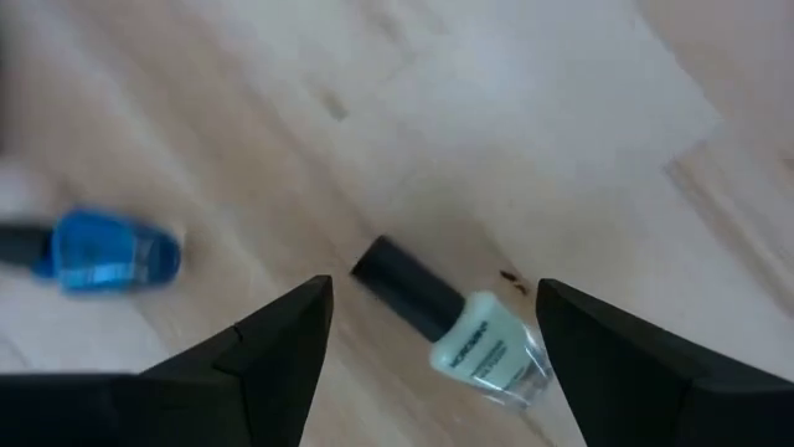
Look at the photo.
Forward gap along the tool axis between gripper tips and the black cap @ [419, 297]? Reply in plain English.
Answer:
0.9 centimetres from the fingertips.
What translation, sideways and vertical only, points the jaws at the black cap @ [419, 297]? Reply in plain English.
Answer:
0.3 centimetres to the left and 0.7 centimetres down.
